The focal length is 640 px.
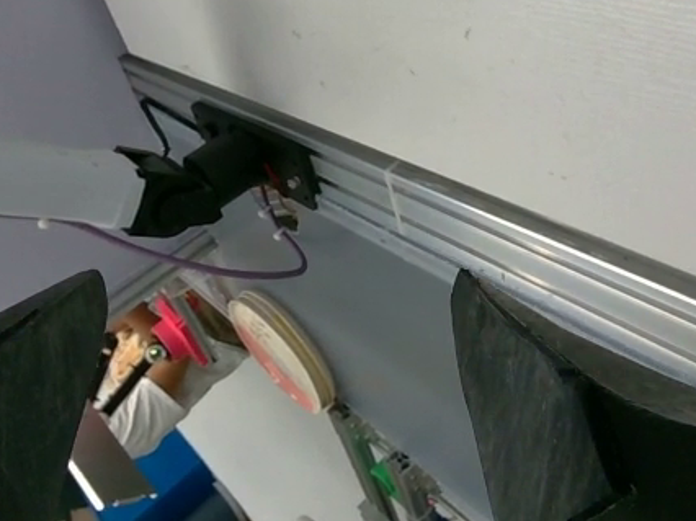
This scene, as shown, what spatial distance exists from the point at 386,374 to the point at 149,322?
1.091 m

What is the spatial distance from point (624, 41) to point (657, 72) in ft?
0.061

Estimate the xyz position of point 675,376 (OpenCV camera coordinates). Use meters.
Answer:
(0.184, 0.065, 0.381)

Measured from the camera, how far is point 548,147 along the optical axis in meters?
0.346

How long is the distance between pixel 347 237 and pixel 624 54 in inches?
13.94

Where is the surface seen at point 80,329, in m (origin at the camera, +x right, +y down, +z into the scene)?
(-0.055, 0.014, 0.129)

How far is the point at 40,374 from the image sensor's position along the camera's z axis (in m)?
0.110

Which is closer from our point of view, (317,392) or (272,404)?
(317,392)

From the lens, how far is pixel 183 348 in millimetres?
1637

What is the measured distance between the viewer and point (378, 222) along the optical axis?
0.539 m

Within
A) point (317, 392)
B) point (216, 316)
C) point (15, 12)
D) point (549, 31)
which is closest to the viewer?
point (549, 31)

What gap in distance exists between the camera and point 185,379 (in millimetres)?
1771

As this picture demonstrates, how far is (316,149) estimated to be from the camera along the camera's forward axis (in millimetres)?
541

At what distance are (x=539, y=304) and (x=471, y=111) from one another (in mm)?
143

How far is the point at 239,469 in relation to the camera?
2.741 m

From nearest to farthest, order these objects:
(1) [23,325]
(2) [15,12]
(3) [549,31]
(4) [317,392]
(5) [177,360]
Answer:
(1) [23,325], (3) [549,31], (2) [15,12], (4) [317,392], (5) [177,360]

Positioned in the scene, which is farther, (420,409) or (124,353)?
(124,353)

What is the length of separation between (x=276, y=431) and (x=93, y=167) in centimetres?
160.7

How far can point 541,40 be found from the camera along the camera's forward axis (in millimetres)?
305

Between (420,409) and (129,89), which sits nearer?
(420,409)

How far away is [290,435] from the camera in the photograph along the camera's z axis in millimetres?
1883

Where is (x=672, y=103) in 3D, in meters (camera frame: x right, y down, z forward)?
(0.137, -0.067, 0.277)

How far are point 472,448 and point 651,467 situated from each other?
25.57 inches
